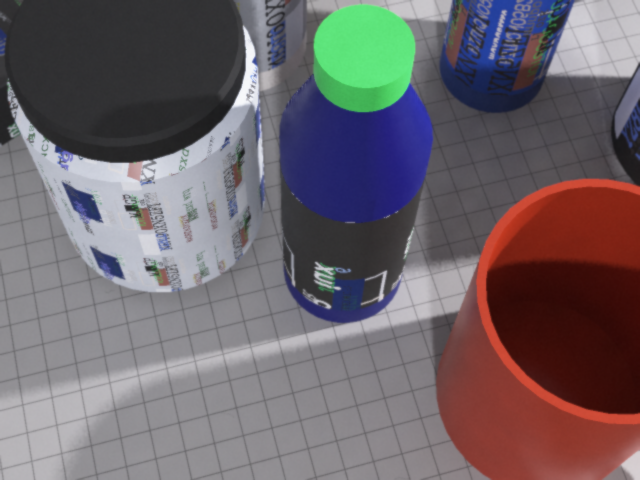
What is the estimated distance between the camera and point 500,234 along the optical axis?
1.119 ft

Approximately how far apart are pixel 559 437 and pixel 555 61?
22.6 cm

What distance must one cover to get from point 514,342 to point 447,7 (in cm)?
17.9

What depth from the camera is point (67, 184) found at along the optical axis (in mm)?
365

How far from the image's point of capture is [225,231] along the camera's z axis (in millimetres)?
414

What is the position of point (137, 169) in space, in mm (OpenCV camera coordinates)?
(-62, -24, 350)

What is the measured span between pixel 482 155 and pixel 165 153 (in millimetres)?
184

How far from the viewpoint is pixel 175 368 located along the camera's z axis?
43.2cm

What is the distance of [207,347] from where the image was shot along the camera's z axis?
43.6 centimetres

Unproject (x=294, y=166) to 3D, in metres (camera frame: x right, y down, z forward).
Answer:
(-0.008, -0.024, 0.342)

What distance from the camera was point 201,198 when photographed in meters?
0.377

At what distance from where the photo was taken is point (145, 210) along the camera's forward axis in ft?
1.216

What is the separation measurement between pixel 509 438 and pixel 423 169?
0.329ft

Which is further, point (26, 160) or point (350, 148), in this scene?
point (26, 160)

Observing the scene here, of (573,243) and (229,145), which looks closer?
(229,145)

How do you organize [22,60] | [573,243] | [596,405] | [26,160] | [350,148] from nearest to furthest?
[350,148], [22,60], [573,243], [596,405], [26,160]

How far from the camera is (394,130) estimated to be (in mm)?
324

